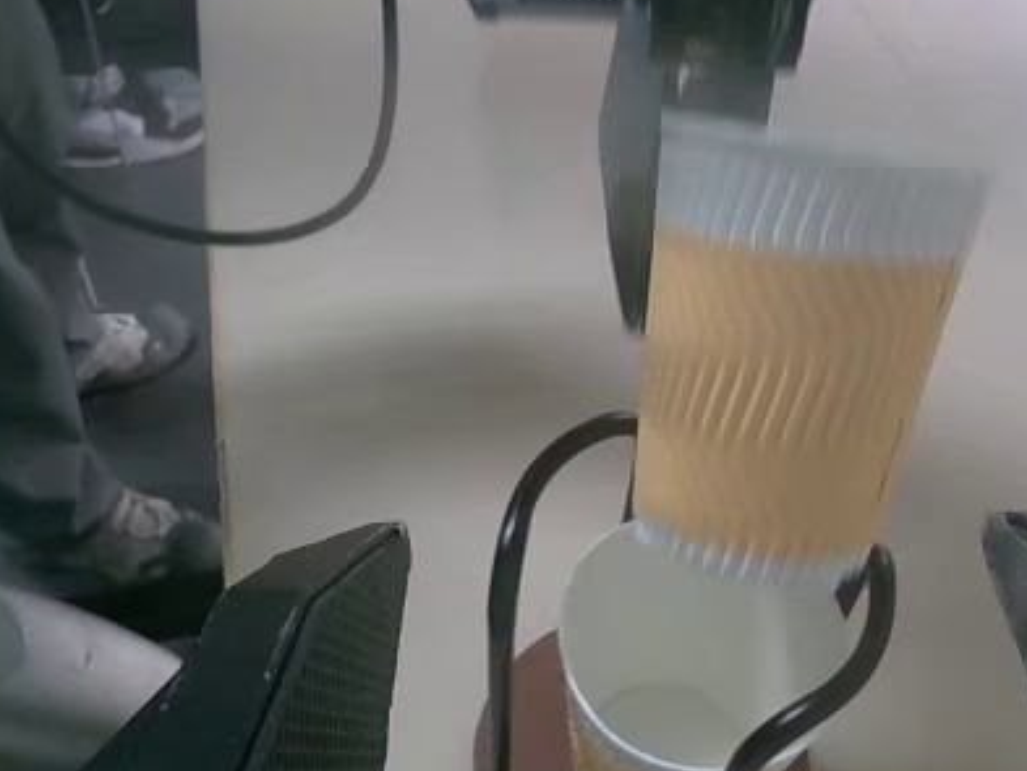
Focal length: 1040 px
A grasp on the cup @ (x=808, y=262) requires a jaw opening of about 5 cm.
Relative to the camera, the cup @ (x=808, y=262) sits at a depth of 17 cm.
